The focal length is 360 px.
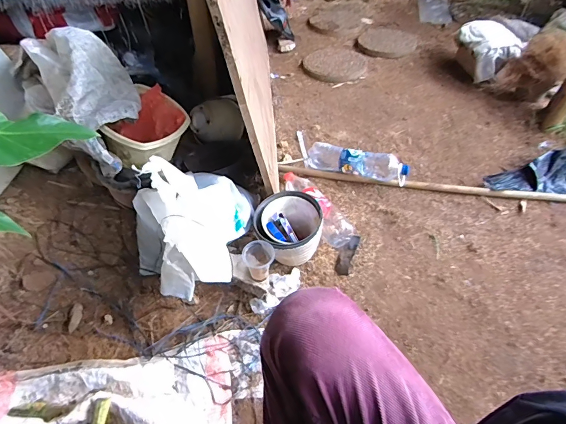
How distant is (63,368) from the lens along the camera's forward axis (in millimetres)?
820

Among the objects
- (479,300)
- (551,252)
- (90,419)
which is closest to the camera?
(90,419)

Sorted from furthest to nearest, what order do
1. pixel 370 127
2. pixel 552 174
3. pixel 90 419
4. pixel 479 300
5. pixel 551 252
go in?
pixel 370 127 → pixel 552 174 → pixel 551 252 → pixel 479 300 → pixel 90 419

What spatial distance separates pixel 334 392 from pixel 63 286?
0.911 meters

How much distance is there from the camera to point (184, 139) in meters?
1.252

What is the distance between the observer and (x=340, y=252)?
0.996m

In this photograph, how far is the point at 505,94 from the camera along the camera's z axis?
58.38 inches

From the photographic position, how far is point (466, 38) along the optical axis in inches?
60.85

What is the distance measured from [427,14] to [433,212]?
1.926 metres

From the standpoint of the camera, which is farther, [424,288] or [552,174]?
[552,174]

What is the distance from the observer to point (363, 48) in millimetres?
1874

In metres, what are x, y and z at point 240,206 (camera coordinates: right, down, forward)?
(-0.110, -0.014, 0.946)

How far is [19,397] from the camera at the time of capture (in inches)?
31.41

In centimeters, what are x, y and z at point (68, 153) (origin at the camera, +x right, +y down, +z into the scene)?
(-69.7, -19.2, 120.2)

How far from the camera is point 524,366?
78.4 centimetres

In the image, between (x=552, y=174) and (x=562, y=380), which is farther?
(x=552, y=174)

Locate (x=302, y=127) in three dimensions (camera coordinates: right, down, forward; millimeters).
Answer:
(77, -329, 1394)

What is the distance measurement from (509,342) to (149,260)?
897 millimetres

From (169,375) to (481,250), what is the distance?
2.889 ft

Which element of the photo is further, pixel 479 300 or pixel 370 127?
pixel 370 127

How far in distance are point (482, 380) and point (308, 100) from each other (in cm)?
118.1

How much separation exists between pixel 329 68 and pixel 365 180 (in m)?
0.748

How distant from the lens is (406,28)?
2059mm
